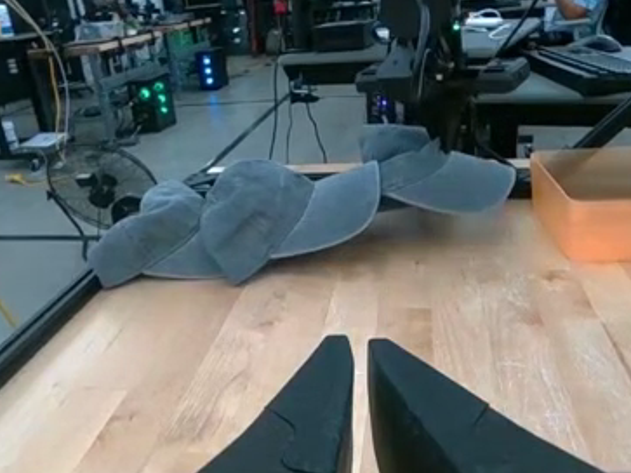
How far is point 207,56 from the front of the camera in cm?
561.6

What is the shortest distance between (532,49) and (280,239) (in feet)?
3.103

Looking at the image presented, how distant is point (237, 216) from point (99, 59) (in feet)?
15.212

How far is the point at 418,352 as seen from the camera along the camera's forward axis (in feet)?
1.506

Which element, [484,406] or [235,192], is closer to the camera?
[484,406]

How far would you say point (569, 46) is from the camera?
1.324 metres

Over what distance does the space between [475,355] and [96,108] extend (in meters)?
4.971

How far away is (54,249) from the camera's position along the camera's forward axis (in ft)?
9.405

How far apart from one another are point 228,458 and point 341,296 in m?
0.492

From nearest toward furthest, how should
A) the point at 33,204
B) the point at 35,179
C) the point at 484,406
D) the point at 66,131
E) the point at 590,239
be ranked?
the point at 484,406
the point at 590,239
the point at 33,204
the point at 35,179
the point at 66,131

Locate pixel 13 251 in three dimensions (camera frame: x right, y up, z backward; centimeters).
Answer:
(-158.4, -7.8, -288.0)

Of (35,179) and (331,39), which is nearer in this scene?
(331,39)

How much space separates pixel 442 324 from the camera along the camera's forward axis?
49.4 cm

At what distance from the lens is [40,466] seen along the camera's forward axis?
367 mm

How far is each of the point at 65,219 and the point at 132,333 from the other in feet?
9.844

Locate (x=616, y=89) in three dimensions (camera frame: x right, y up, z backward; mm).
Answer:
(504, 246, -963)

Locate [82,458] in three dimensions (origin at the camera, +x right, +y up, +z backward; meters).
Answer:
(-0.160, -0.152, -0.374)

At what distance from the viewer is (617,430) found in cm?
36.6

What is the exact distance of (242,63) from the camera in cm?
580.1

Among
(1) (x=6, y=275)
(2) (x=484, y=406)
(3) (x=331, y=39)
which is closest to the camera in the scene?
(2) (x=484, y=406)

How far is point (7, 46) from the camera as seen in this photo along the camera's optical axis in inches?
156.29

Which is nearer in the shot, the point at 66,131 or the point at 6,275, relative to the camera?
the point at 6,275

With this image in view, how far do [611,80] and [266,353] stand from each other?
811 mm
